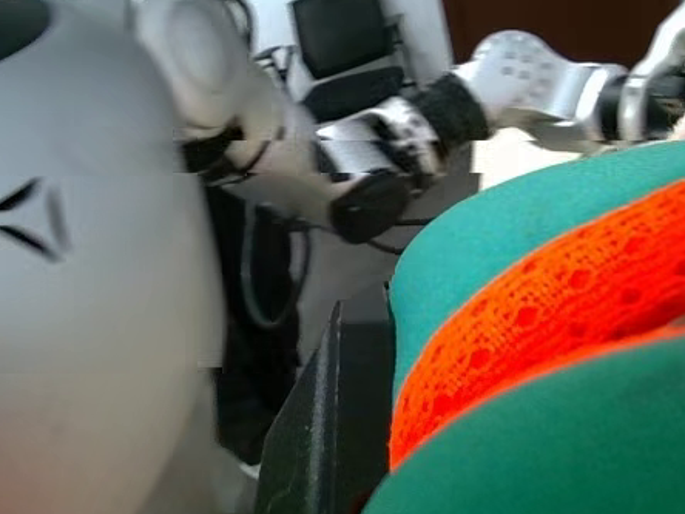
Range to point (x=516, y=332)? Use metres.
0.059 metres

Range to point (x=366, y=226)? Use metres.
0.418 metres

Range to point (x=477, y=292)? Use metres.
0.066 metres

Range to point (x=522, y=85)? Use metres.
0.426 metres

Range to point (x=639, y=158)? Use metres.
0.068 metres

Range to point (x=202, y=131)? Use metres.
0.318 metres

